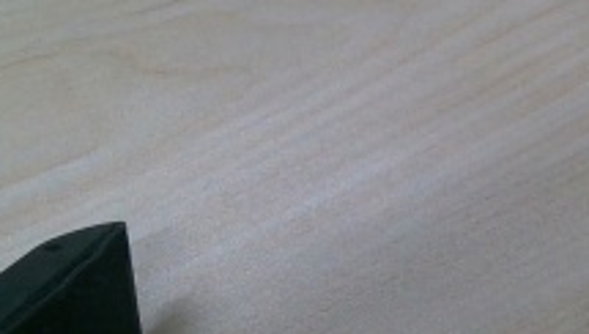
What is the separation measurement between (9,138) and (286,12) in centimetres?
6.4

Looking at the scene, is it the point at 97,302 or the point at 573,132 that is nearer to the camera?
the point at 97,302

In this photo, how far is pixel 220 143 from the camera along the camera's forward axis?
124 millimetres

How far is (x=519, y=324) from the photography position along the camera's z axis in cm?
9.9

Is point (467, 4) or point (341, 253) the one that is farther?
point (467, 4)

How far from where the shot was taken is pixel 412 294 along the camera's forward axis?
0.104m

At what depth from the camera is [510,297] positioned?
0.333 ft

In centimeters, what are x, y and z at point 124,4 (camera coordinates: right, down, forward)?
(-3.8, -3.7, 14.5)

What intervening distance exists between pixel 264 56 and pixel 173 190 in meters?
0.036

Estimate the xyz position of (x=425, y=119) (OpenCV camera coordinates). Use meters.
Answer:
(0.027, -0.010, 0.121)

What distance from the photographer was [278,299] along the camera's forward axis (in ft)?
0.348

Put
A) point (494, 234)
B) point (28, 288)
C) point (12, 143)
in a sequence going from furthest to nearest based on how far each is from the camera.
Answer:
point (12, 143)
point (494, 234)
point (28, 288)

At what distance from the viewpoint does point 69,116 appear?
131 millimetres

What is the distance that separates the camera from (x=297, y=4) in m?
0.140

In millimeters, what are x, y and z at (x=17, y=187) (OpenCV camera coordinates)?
(-54, 4, 123)

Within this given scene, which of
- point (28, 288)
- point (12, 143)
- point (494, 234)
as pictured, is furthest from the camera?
point (12, 143)

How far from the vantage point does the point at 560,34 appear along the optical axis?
129 mm

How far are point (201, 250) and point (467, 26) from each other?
0.076 m

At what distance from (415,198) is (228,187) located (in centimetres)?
3.6

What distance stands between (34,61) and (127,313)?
0.075 meters

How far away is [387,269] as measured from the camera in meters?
0.107

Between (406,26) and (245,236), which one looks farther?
(406,26)
